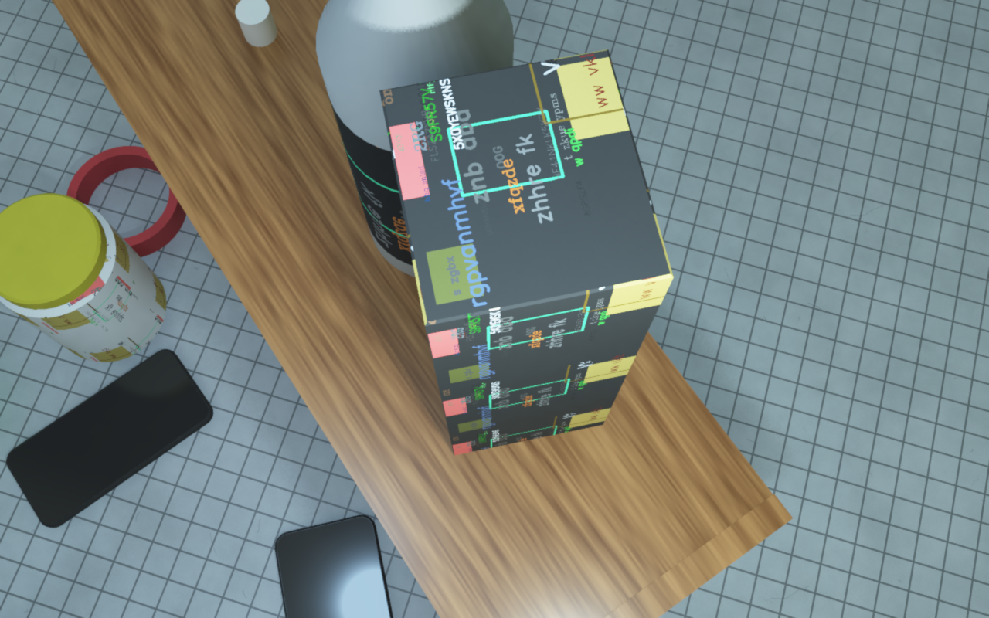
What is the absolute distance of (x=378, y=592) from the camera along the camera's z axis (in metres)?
0.709

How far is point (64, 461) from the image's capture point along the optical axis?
29.18 inches

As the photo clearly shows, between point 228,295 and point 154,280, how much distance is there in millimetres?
58

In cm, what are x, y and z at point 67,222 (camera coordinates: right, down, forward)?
(-29.1, -5.9, 66.6)

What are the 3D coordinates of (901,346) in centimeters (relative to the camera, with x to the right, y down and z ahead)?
(32.4, 3.0, 77.8)

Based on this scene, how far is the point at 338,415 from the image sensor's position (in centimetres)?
44.6

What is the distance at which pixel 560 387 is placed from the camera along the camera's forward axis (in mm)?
359

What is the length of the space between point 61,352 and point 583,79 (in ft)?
2.051

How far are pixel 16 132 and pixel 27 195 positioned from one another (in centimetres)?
6.3

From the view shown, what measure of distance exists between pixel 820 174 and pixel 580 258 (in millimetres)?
623

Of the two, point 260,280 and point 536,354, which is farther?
point 260,280

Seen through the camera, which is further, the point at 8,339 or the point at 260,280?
the point at 8,339

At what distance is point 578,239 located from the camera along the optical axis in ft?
0.882

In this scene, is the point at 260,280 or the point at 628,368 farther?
the point at 260,280

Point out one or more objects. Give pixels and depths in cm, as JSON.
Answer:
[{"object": "phone", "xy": [109, 438], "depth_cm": 74.7}, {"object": "jar", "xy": [77, 278], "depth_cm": 65.3}]

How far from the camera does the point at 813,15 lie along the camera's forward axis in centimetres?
88.0

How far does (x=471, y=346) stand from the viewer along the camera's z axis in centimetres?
28.8

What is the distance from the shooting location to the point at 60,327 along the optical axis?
68.6 centimetres
